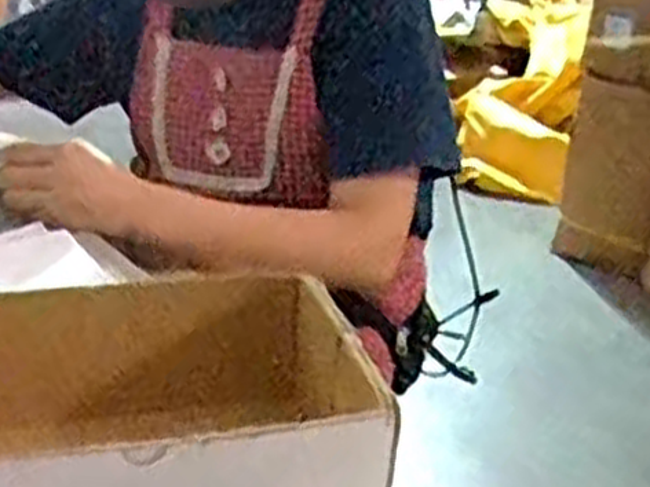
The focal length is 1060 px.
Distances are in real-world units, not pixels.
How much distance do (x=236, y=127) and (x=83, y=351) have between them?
535 mm

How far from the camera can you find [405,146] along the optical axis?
1.09 m

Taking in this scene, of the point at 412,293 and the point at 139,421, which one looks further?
the point at 412,293

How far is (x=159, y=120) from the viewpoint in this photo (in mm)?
1233

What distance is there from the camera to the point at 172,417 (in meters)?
0.69

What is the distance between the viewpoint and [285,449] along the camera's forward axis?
0.54 meters

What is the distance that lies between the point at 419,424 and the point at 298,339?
5.583 feet

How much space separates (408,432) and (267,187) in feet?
4.33

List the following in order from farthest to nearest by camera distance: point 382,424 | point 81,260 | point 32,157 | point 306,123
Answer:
point 306,123 > point 32,157 > point 81,260 > point 382,424

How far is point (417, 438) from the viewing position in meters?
2.34

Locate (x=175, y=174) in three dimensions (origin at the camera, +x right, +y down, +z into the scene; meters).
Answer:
(-0.168, -0.078, 1.215)

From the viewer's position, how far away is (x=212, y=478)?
0.53 metres

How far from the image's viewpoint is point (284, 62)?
110.6 cm

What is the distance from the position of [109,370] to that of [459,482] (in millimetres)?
1788

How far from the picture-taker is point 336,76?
3.591ft

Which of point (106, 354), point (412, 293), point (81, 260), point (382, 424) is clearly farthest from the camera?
point (412, 293)

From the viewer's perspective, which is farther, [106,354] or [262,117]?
[262,117]

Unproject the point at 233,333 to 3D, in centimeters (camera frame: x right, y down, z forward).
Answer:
(-5.8, 5.7, 67.1)

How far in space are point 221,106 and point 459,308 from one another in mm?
394

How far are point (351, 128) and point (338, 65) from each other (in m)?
0.07

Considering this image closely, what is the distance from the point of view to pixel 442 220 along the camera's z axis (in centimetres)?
129.9

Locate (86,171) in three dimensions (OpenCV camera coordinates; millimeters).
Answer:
(-211, -64, 958)

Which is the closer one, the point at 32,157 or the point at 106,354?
the point at 106,354
